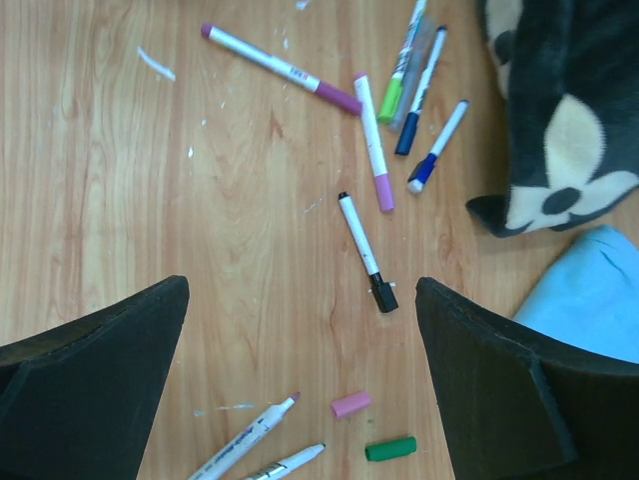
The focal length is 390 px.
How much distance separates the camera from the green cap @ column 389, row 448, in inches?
12.0 in
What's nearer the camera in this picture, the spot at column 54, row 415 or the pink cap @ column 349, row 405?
The spot at column 54, row 415
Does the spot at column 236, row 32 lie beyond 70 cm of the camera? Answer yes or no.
No
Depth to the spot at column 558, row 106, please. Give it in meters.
0.284 m
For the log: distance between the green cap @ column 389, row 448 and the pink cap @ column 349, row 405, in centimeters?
4.8 cm
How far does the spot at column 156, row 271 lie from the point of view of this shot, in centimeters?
27.4 cm
